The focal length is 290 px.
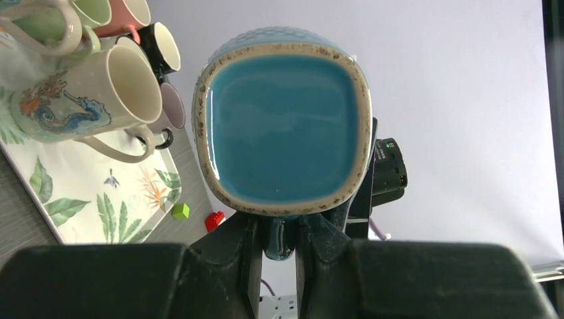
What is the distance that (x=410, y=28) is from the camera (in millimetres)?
691

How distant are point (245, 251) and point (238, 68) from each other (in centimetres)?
5.4

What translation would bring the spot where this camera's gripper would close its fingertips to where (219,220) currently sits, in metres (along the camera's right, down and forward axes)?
(-0.164, 0.141, 0.613)

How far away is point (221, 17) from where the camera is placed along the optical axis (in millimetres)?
718

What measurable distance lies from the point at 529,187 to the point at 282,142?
3.114 ft

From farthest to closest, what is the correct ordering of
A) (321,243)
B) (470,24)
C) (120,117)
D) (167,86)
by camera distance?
(470,24)
(167,86)
(120,117)
(321,243)

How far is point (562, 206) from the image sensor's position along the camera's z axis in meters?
0.764

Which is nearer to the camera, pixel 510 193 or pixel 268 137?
pixel 268 137

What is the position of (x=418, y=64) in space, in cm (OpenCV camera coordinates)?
(34.0, -24.2, 71.0)

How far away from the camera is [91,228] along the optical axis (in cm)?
39.0

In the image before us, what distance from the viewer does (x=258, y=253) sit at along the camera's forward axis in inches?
4.48

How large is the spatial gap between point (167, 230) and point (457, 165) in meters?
0.737

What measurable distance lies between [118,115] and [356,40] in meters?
0.592

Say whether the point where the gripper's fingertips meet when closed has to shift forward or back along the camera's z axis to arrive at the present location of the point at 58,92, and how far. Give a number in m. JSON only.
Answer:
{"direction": "forward", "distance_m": 0.155}

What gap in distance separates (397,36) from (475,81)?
0.747 ft

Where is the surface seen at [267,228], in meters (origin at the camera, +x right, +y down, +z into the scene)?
(-0.006, 0.026, 0.110)

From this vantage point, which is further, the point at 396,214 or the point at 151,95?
the point at 396,214

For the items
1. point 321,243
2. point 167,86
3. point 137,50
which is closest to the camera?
point 321,243

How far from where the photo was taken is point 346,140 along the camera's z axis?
9.1 centimetres

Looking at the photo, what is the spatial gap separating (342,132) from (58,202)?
0.400 metres

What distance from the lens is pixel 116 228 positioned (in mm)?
434

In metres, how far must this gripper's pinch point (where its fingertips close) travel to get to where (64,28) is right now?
0.300

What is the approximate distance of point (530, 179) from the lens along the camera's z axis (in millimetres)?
757

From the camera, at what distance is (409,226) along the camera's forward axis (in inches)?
32.28

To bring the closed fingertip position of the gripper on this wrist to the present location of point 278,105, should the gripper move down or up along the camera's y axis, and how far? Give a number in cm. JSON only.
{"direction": "up", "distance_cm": 3.5}

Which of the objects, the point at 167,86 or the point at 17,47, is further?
the point at 167,86

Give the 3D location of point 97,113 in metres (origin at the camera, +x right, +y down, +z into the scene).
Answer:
(-0.199, -0.052, 0.308)
